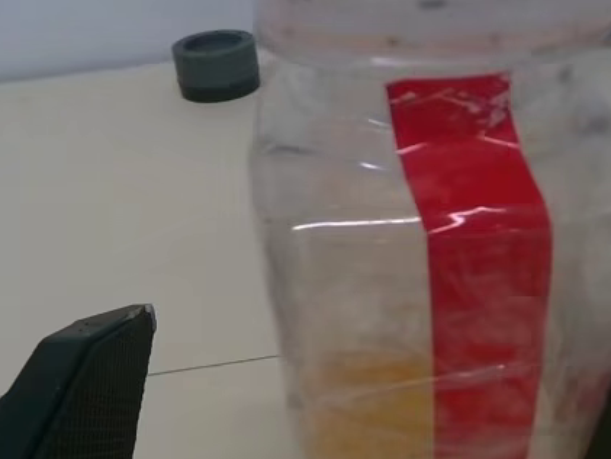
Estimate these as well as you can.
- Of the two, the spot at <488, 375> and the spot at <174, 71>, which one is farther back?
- the spot at <174, 71>
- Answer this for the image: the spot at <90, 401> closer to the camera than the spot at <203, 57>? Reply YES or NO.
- YES
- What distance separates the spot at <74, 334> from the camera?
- ~77 millimeters
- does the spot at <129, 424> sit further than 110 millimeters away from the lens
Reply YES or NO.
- NO
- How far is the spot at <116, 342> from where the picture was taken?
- ~80 millimeters
